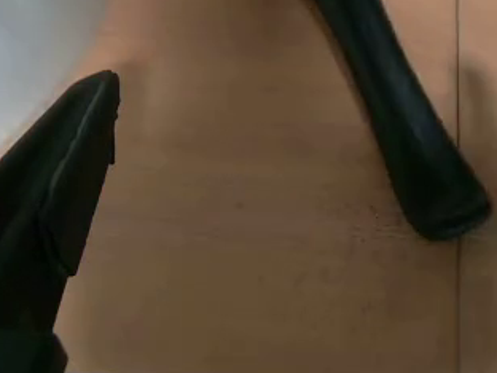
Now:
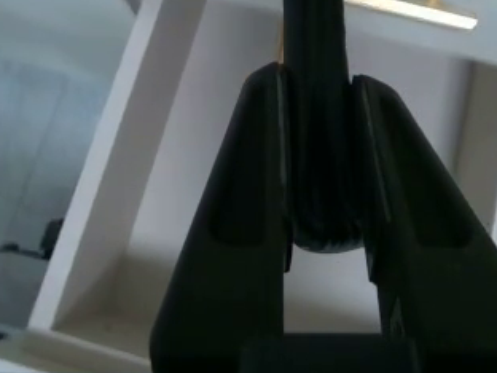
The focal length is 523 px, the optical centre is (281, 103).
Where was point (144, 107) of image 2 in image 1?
out of view
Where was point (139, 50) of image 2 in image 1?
out of view
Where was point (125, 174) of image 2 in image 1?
out of view
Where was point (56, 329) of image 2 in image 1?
out of view
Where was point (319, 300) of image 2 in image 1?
out of view
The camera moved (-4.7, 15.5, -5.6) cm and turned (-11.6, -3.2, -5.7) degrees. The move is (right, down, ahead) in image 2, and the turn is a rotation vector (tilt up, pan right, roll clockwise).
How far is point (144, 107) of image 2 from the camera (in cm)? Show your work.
Same point in image 1: out of view, so can't triangulate
Estimated depth ≈ 49.2 cm
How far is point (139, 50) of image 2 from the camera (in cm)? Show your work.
Same point in image 1: out of view, so can't triangulate
Estimated depth ≈ 45.3 cm
